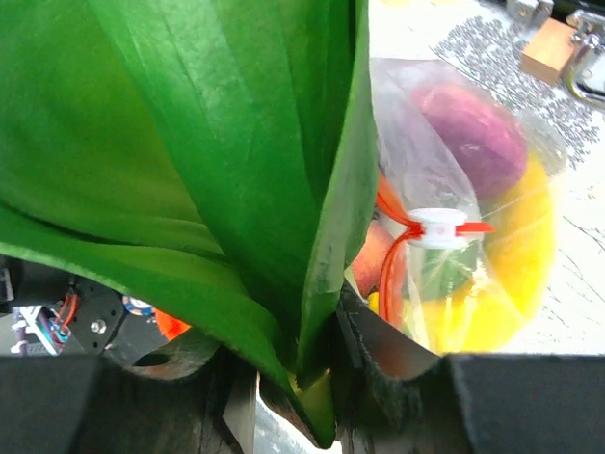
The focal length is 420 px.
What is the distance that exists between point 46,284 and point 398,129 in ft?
1.237

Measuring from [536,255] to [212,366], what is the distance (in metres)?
0.241

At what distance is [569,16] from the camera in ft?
0.810

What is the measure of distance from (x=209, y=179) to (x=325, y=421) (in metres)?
0.067

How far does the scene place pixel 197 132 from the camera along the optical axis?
0.082 m

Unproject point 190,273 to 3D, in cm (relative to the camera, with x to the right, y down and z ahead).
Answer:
(-2.6, 1.1, 9.5)

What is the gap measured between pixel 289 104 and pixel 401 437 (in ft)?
0.189

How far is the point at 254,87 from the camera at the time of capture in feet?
0.251

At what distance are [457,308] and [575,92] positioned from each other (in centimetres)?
16.2

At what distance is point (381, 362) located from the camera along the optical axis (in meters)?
0.072

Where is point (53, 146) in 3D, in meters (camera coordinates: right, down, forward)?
(-0.059, -0.019, 0.097)

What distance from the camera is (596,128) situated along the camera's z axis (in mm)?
263

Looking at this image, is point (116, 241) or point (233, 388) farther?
point (116, 241)

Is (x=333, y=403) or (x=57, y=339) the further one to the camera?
(x=57, y=339)

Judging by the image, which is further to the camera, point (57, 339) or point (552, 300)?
point (57, 339)

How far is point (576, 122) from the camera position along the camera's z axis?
0.877 ft

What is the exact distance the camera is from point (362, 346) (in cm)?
8.2

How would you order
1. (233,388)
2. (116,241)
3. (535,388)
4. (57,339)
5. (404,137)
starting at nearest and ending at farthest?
(535,388) < (233,388) < (116,241) < (404,137) < (57,339)

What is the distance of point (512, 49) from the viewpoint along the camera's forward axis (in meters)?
0.288

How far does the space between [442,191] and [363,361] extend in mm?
143

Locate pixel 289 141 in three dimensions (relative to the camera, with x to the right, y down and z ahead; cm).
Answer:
(-0.3, -1.7, 8.1)

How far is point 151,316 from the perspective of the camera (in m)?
0.393

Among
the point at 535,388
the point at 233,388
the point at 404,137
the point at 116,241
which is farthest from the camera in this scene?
the point at 404,137
